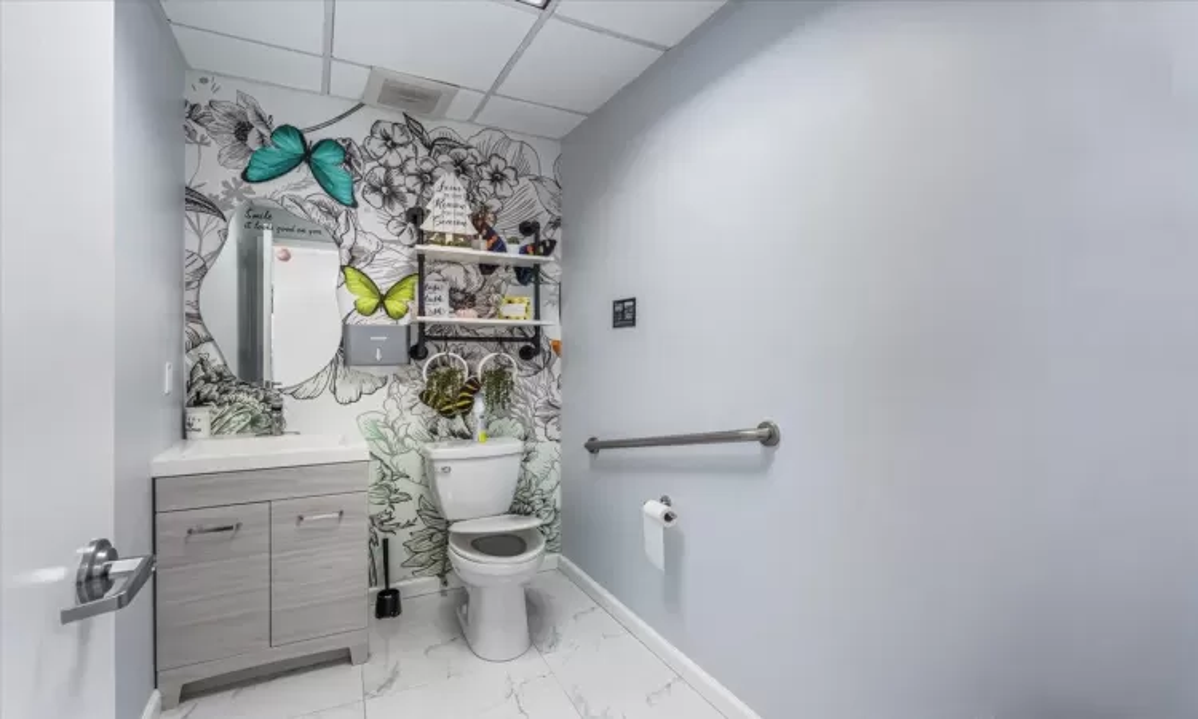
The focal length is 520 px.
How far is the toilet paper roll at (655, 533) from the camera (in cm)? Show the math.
Edges: (660, 497), (661, 571)
Actual size parallel to the image plane ≈ 26.6 cm
Size in the image = √((661 - 660)² + (571 - 497)²) = 74 px
Distance from the camera = focal length · actual size / size in the image = 520 · 26.6 / 74 = 186.9 cm
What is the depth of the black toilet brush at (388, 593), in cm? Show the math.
Edges: (388, 538), (384, 619)
Actual size parallel to the image plane ≈ 36.2 cm
Size in the image = √((388 - 384)² + (619 - 538)²) = 81 px
Distance from the camera = focal length · actual size / size in the image = 520 · 36.2 / 81 = 232.4 cm
